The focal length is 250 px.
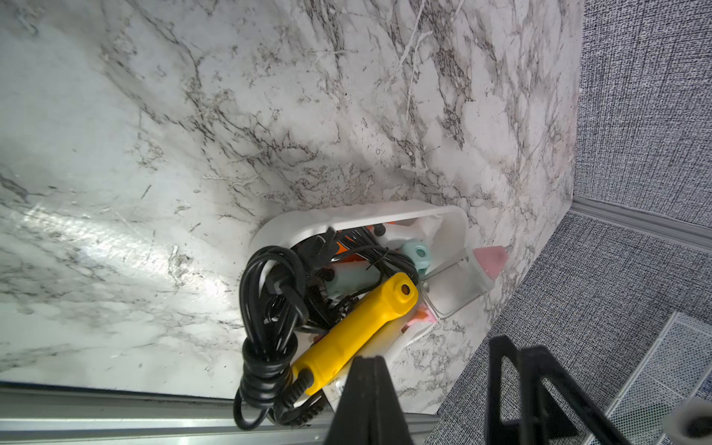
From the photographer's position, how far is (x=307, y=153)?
209mm

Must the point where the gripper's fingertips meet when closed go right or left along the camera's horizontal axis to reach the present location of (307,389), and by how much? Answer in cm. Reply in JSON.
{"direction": "left", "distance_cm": 3.5}

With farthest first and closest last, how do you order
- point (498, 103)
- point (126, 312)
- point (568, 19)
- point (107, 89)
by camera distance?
point (568, 19) > point (498, 103) > point (126, 312) > point (107, 89)

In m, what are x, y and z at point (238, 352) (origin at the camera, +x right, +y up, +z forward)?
(-0.122, -0.114, 0.241)

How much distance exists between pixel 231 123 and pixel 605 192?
88.1 centimetres

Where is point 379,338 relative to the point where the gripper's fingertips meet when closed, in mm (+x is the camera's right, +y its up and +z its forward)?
(12, -28, 93)

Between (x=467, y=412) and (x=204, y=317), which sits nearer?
(x=204, y=317)

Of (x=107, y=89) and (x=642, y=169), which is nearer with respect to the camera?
(x=107, y=89)

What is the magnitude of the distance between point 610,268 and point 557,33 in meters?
0.588

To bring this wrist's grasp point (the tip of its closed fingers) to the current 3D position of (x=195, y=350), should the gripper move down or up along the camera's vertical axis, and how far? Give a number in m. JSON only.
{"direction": "down", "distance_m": 0.049}

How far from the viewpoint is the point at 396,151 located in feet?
0.870

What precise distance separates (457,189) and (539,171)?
0.894ft

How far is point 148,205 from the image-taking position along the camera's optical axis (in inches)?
6.31

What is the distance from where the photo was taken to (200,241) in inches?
7.30

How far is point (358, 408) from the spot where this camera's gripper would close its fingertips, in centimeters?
2.8

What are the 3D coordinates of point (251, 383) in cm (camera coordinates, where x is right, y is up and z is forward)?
(-6.2, -8.2, 13.8)

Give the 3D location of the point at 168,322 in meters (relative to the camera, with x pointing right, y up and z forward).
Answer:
(-0.152, -0.070, 0.193)

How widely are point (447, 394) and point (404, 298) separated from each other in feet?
2.175

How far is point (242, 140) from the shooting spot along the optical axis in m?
0.178

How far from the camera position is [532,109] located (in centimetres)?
40.0

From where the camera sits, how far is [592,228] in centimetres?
69.8

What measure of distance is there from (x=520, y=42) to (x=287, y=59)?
0.313 metres

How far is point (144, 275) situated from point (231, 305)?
0.221 feet

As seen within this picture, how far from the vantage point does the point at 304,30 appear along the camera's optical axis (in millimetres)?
175

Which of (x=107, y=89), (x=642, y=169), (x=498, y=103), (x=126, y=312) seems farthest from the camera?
(x=642, y=169)

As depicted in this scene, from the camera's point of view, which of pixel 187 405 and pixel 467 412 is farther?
pixel 467 412

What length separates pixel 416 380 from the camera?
1.720ft
